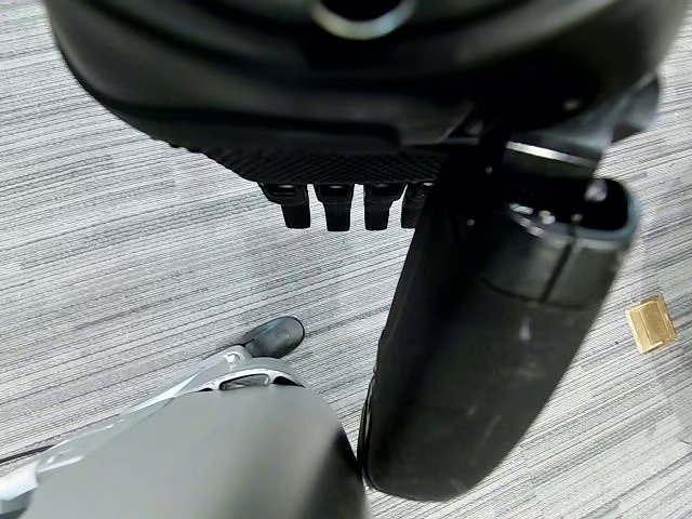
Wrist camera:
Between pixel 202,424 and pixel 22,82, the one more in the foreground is pixel 202,424.
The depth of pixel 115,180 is 61.0 cm.
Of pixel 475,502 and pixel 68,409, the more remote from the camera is pixel 475,502.
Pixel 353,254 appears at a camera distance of 66.0 cm.
